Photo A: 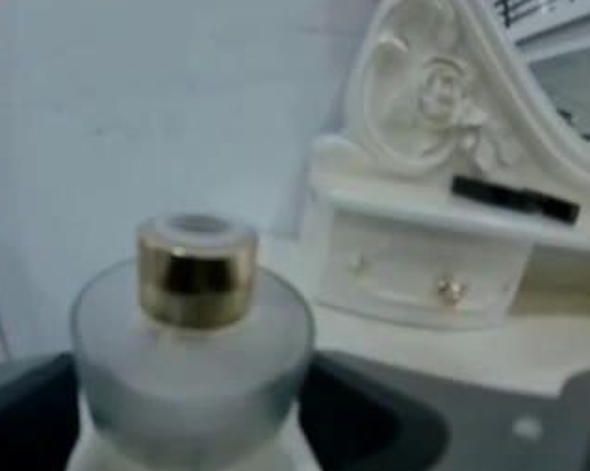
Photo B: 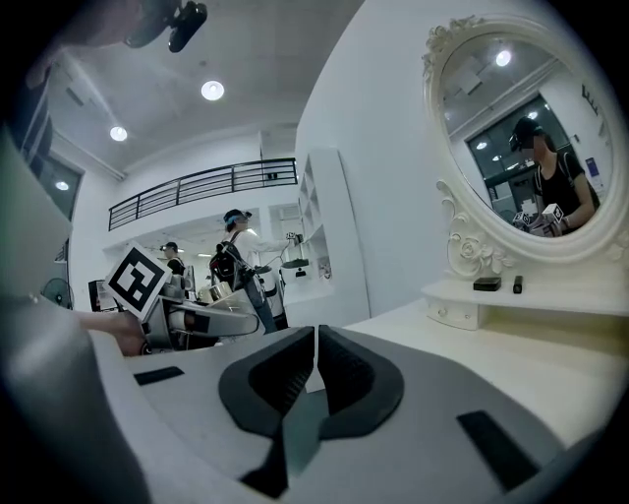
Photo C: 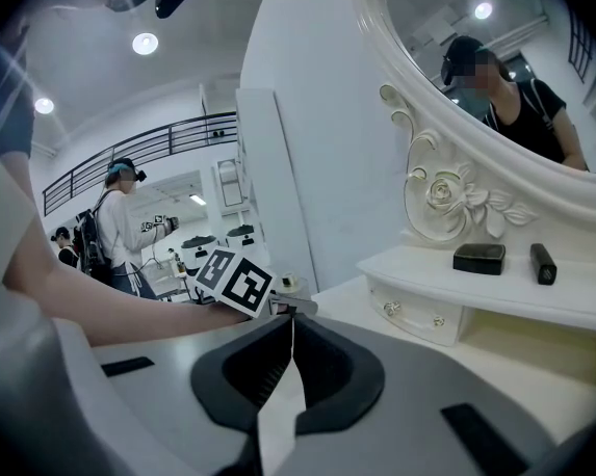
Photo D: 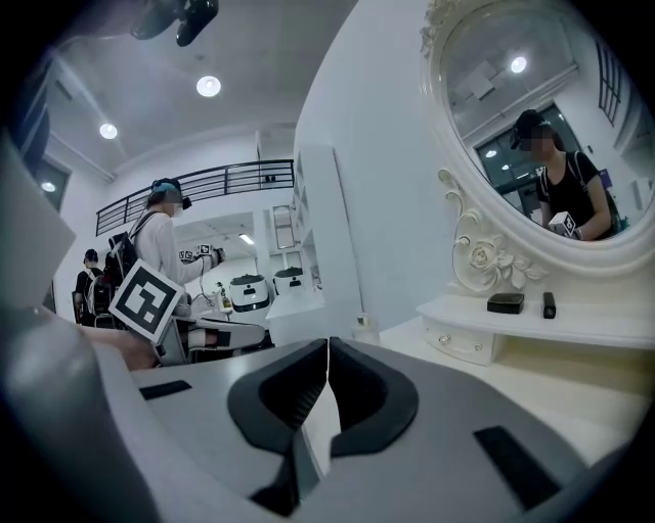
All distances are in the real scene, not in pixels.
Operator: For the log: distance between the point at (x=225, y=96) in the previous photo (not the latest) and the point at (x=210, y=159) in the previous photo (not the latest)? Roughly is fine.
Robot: Roughly 2172 mm.
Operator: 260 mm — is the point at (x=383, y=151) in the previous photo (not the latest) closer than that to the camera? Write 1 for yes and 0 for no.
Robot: 0
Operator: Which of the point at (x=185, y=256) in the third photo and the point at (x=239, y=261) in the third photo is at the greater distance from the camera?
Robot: The point at (x=185, y=256) in the third photo is more distant.
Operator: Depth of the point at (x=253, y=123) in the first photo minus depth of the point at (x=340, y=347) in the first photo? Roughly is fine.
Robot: About 130 mm further away.
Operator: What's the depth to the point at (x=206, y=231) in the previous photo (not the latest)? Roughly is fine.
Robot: It's 3651 mm away.
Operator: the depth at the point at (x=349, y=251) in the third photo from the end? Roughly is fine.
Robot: It's 1035 mm away.
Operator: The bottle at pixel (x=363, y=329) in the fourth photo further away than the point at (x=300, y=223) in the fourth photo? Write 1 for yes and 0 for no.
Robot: 0
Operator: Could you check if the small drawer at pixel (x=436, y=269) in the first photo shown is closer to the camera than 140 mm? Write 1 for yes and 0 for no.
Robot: 0
